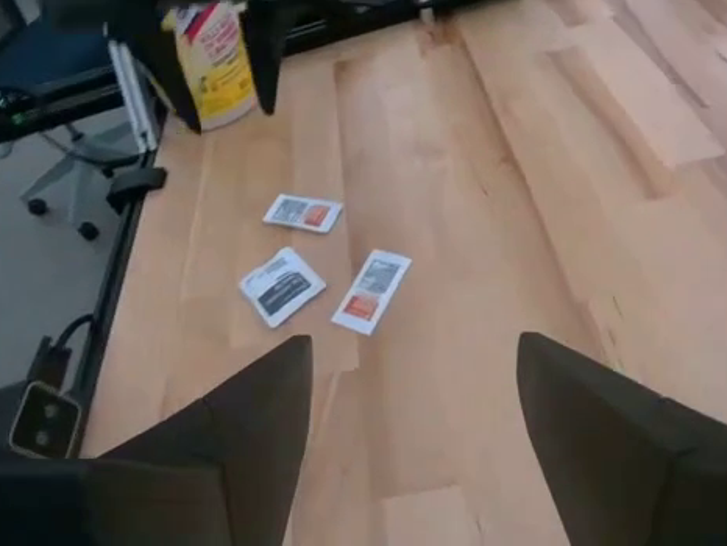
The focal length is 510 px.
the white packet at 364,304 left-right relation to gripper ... left
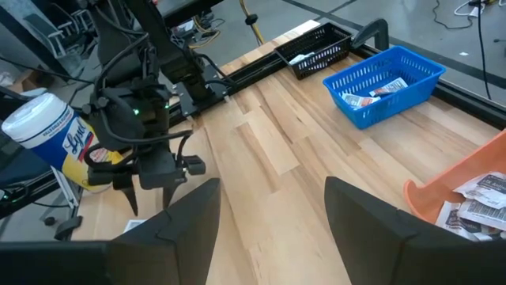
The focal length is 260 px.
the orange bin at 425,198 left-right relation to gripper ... right
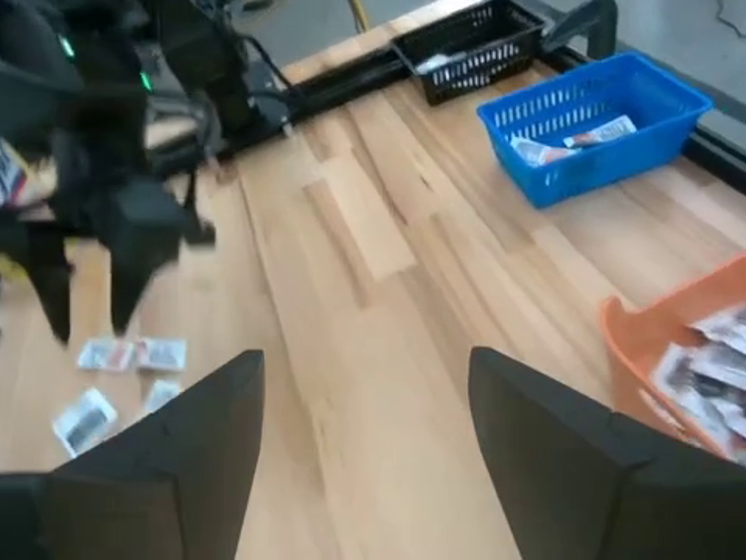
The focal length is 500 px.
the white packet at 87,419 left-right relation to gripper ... left
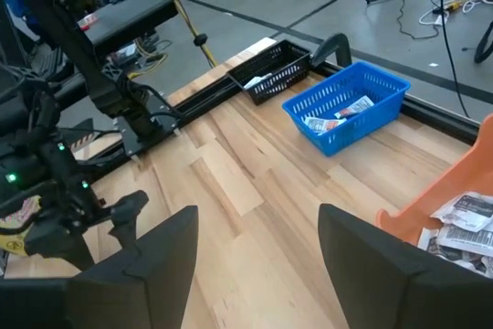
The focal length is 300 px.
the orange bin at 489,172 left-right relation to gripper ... right
